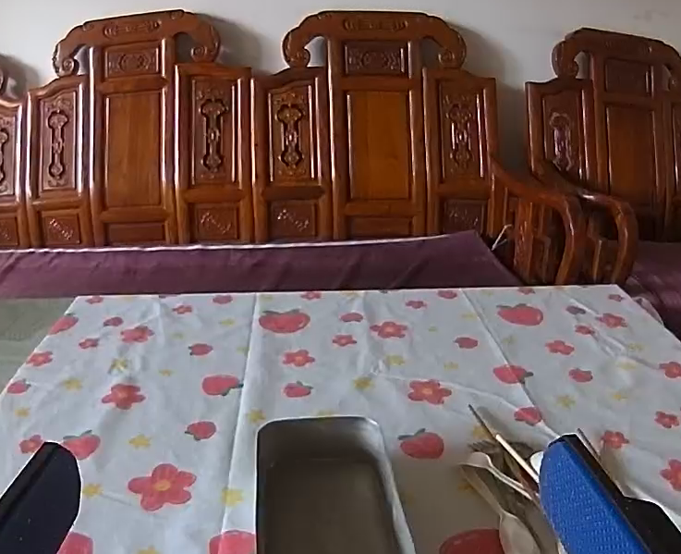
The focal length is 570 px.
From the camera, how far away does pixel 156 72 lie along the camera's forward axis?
150.2 cm

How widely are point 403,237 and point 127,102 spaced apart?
0.89m

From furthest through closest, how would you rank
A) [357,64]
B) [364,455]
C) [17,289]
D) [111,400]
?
[357,64]
[17,289]
[111,400]
[364,455]

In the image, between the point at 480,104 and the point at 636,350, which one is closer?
the point at 636,350

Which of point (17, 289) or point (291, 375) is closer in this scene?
point (291, 375)

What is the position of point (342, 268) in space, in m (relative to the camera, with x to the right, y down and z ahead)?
(0.005, -0.020, 1.373)

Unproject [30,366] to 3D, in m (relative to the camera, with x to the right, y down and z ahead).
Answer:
(-0.445, 0.129, 0.723)

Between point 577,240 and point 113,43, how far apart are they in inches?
53.17

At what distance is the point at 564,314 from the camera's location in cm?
89.8

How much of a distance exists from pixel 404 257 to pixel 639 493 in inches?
38.99

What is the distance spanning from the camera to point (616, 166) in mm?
1595

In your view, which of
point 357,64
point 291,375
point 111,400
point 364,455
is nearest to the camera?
point 364,455

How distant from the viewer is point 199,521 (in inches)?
19.08

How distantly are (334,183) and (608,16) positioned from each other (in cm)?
104.7

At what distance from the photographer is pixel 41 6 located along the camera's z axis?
4.763 ft

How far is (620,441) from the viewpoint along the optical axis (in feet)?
1.93

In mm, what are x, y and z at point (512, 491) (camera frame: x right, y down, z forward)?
(174, 214, 525)

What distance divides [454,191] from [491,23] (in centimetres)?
53.3

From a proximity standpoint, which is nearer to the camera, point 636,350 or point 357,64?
point 636,350

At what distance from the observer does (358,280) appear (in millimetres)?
1301

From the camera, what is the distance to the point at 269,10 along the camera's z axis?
4.959 ft

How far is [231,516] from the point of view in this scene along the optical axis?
0.49 meters

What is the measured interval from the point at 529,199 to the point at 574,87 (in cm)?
55.1
